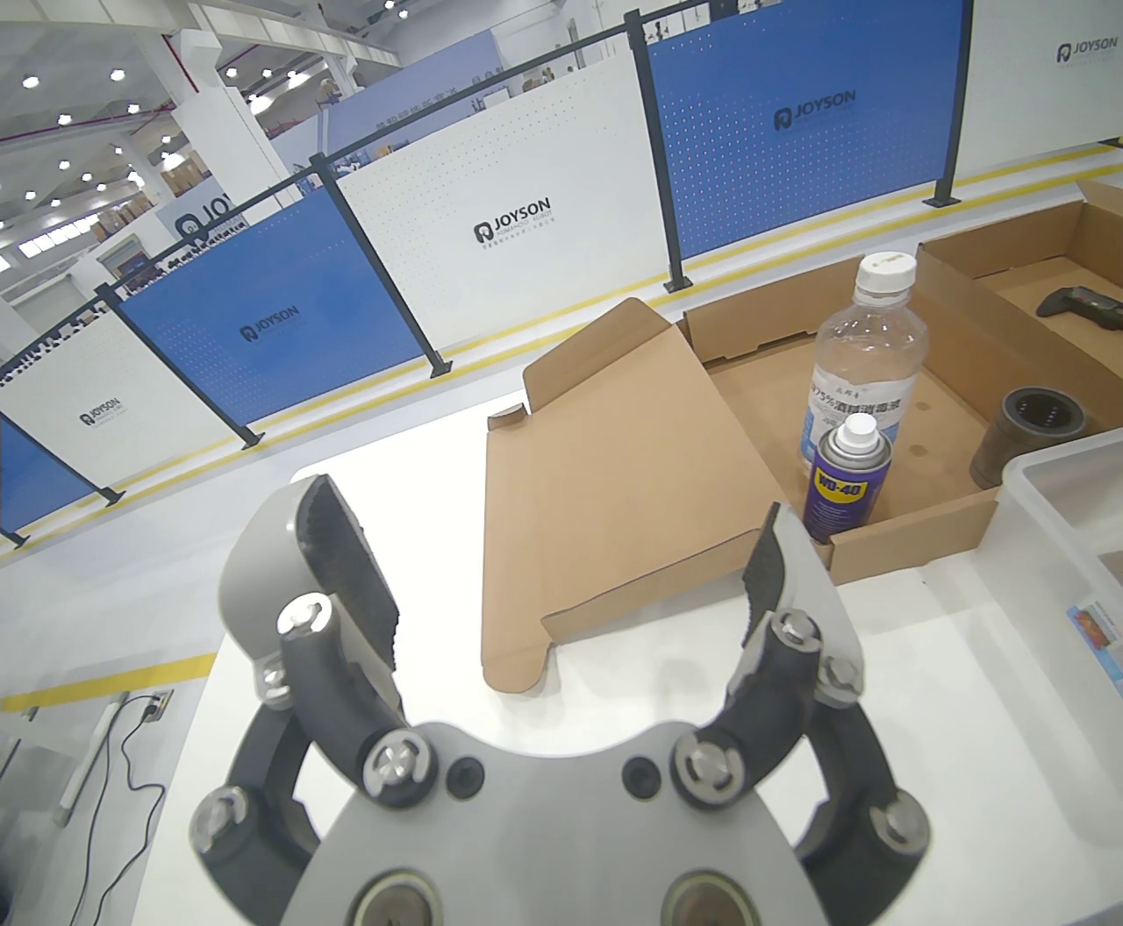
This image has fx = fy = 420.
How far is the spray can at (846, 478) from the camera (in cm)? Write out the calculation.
Actual size ≈ 4.3 cm
Edge pixels: (812, 466), (879, 490)
Size in the image = √((879 - 812)² + (490 - 466)²) = 71 px
Distance = focal length × actual size / size in the image = 420 × 4.3 / 71 = 25.4 cm
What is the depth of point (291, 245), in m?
2.066
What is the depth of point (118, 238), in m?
2.546
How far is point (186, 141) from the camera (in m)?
2.540
